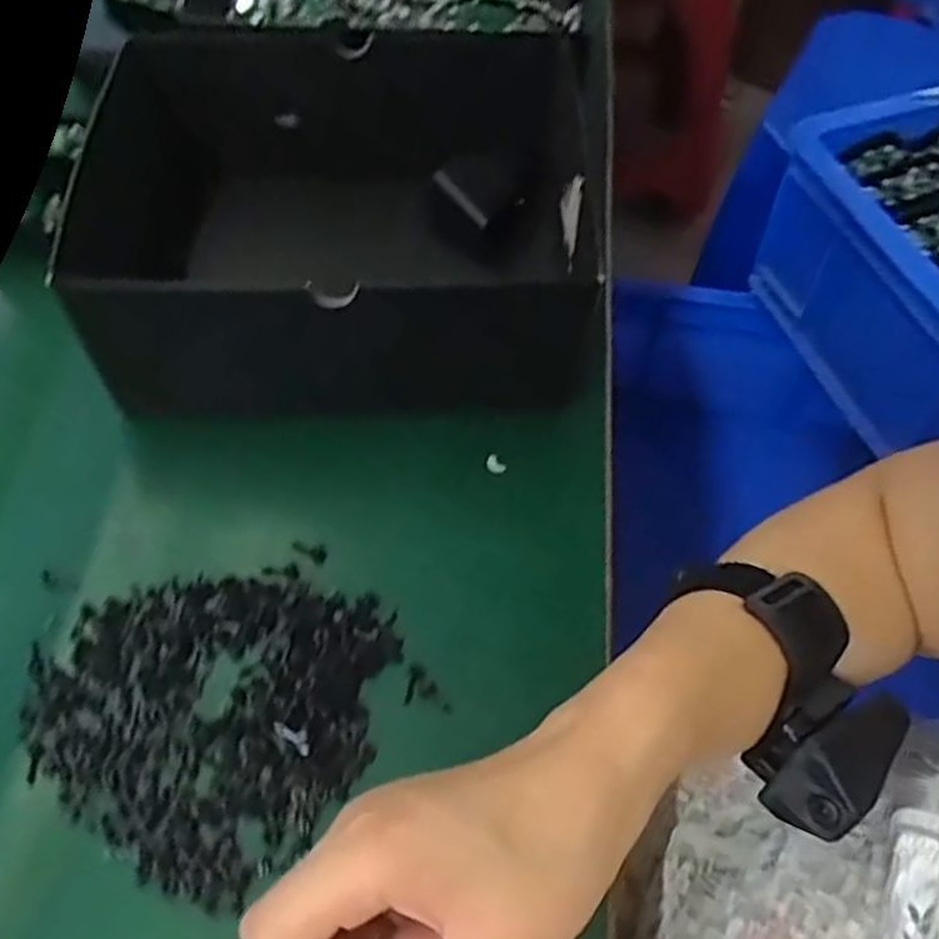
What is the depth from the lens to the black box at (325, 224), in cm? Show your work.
Edges: (55, 241), (595, 241)
Physical size across the view ≈ 29.1 cm
Apparent size = 595 - 55 = 540 px
Focal length ≈ 790 px
Depth = focal length × physical size / apparent size = 790 × 29.1 / 540 = 42.6 cm
